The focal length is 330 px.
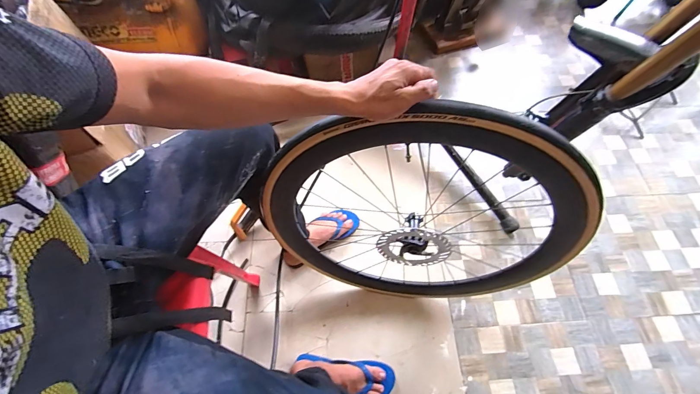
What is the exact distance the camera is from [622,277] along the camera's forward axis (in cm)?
101.5

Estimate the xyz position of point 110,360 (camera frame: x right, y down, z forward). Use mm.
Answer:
(-301, 206, 409)

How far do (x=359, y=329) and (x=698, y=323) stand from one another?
1.00 metres

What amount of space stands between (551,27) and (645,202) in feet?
3.01

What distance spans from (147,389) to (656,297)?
1.32 m

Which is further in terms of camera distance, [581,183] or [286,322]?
[286,322]

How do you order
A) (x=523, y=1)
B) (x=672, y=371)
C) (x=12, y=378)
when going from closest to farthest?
(x=12, y=378) → (x=672, y=371) → (x=523, y=1)

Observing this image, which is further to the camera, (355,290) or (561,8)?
(561,8)

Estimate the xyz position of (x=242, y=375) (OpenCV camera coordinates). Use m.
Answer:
(-0.145, 0.240, 0.437)

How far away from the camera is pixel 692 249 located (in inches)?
41.64

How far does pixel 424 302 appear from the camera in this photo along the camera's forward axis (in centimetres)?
95.8

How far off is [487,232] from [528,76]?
0.77m

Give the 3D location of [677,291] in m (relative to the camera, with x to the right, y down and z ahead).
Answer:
(1.002, 0.290, 0.995)

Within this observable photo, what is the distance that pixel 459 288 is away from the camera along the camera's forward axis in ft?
2.91

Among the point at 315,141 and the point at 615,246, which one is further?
the point at 615,246

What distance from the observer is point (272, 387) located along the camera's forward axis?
429mm

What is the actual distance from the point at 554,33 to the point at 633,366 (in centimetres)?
138.4

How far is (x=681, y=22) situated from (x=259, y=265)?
1089mm

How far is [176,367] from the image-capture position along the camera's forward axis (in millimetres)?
425

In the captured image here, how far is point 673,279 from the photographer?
1.01 metres

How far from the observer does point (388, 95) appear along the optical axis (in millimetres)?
415

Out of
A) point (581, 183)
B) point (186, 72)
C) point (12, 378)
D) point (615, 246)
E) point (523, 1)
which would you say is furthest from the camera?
point (523, 1)

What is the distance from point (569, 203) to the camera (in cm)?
55.8
